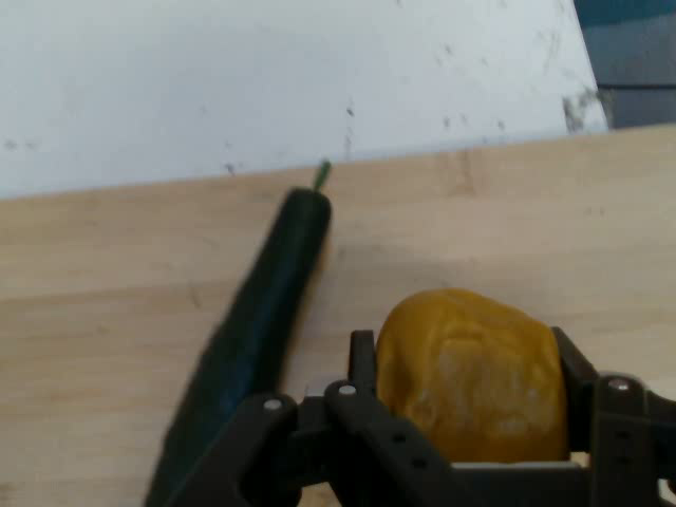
the dark green cucumber seen at (263, 316) z distance from camera ... 8.5 inches
the lumpy yellow vegetable seen at (471, 375) camera distance ... 5.9 inches
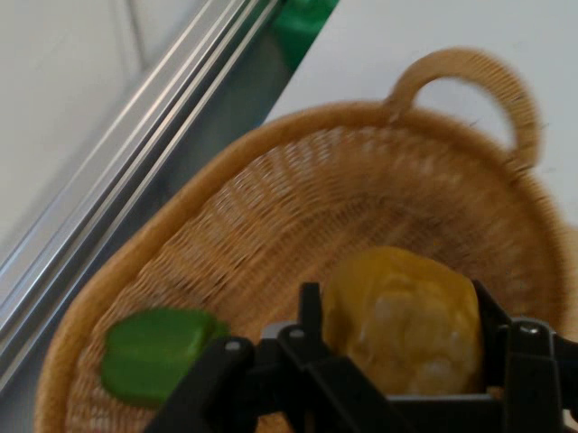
pixel (496, 34) z distance from camera ... 21.1 inches
pixel (418, 234) camera distance ... 16.5 inches
